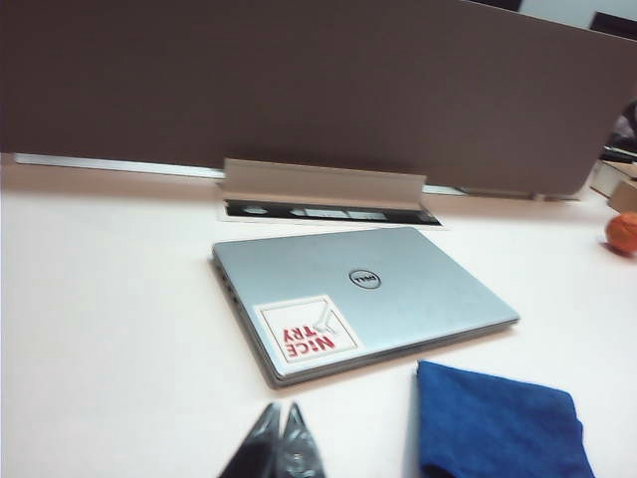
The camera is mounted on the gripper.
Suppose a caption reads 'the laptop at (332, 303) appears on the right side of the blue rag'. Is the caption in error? yes
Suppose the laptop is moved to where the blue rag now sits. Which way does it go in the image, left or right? right
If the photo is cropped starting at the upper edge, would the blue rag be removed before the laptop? no
